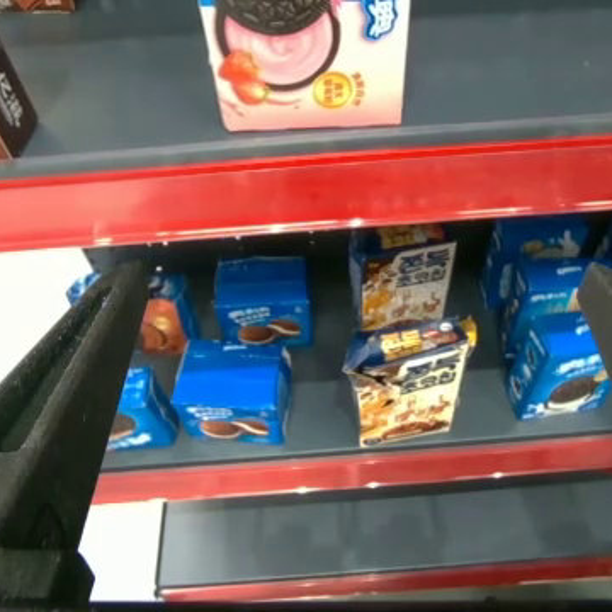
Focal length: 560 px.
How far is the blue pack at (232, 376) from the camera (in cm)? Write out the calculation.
Actual size ≈ 10.3 cm
Edge pixels: (228, 438), (235, 343)
Apparent size = √((235 − 228)² + (438 − 343)²) = 95 px
Depth = focal length × actual size / apparent size = 560 × 10.3 / 95 = 60.7 cm
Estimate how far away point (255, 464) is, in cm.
59.7
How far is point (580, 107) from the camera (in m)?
0.290
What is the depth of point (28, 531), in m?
0.075
